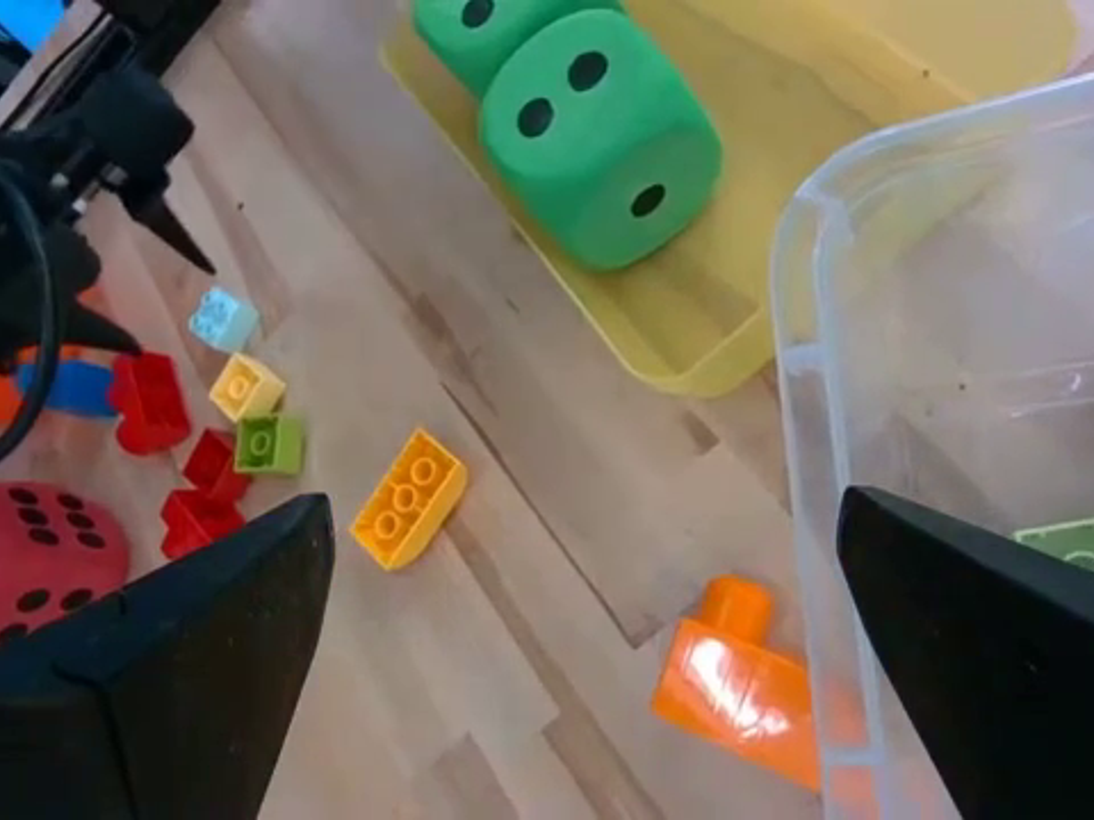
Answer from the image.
**Question:** In terms of actual size, which is smaller: the green block at (600, 140) or the yellow block at (425, 486)?
**Answer:** yellow block

**Question:** In the frame, is the green block at (600, 140) to the right or to the left of the smaller blue block at (85, 379)?
**Answer:** right

**Question:** Compared with the yellow block at (425, 486), is the green block at (600, 140) down or up in the picture?
**Answer:** up

**Question:** Imagine someone sliding the yellow block at (425, 486) over to the light blue block at (226, 317). Right or left, in the image?
**Answer:** left

**Question:** If a person carried the orange block at (732, 693) to the light blue block at (226, 317), would they be moving it farther from the camera or closer to the camera?
**Answer:** farther

**Question:** Looking at the smaller blue block at (85, 379), would the orange block at (732, 693) have to come closer to the camera or go farther from it to end up there?
**Answer:** farther

**Question:** If the robot picked up the orange block at (732, 693), which horizontal direction would it need to carry it to reach the light blue block at (226, 317)?
**Answer:** left

**Question:** Looking at the smaller blue block at (85, 379), would the green block at (600, 140) have to come closer to the camera or go farther from it to end up there?
**Answer:** farther

